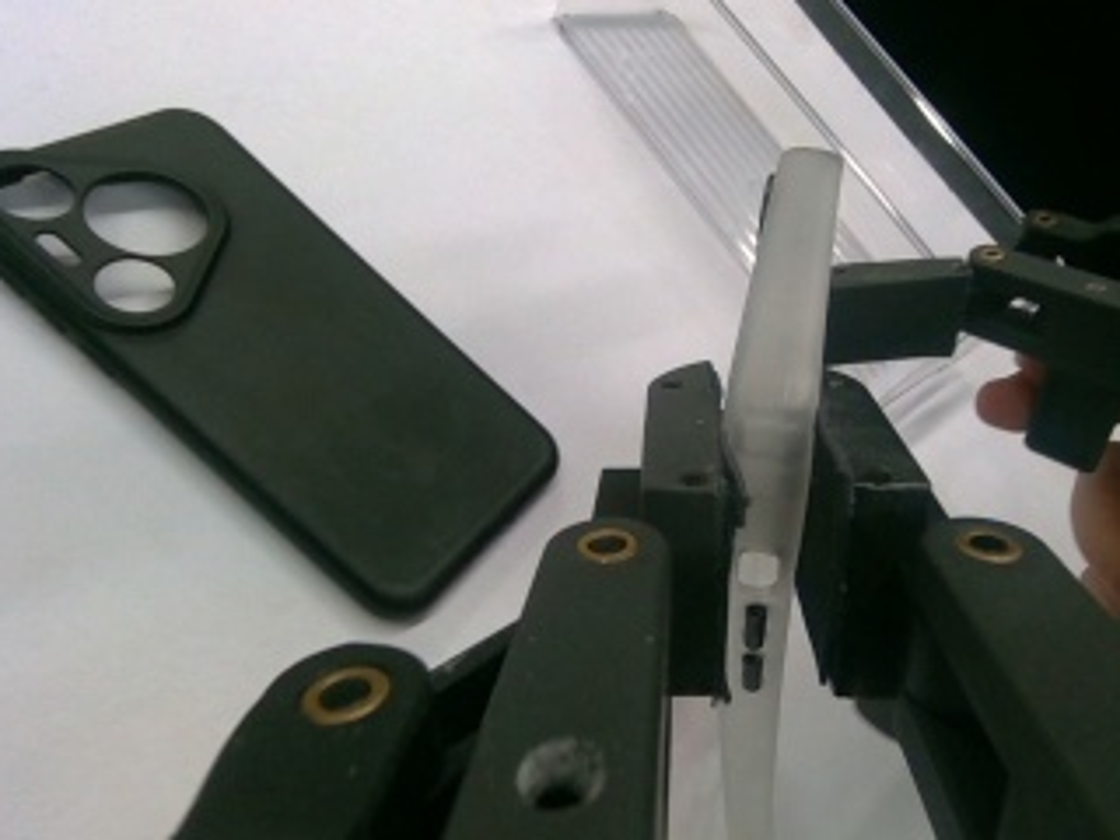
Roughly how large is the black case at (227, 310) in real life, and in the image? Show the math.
True span ~ 16.1 cm
Endpoints: (49, 144), (479, 545)
Span in the image = sqrt((479 - 49)**2 + (545 - 144)**2) = 588 px
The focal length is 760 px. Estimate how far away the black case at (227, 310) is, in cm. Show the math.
Depth = focal length * true span / span in the image = 760 * 16.1 / 588 = 20.8 cm
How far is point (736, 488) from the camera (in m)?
0.087
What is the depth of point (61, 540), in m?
0.174
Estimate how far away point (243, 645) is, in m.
0.182
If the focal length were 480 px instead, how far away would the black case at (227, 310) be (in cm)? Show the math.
Depth = focal length * true span / span in the image = 480 * 16.1 / 588 = 13.1 cm
